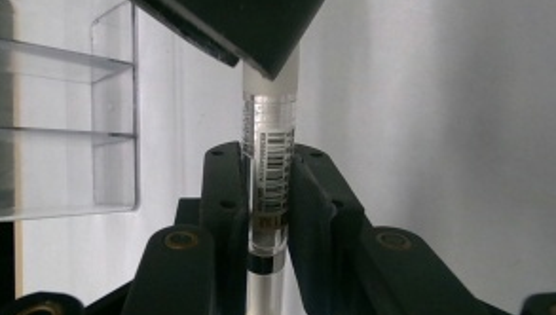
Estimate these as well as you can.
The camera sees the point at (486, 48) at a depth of 5 inches.
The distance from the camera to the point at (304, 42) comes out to 6 inches.
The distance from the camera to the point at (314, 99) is 6 inches.
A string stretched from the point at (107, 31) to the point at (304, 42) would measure 5 inches.
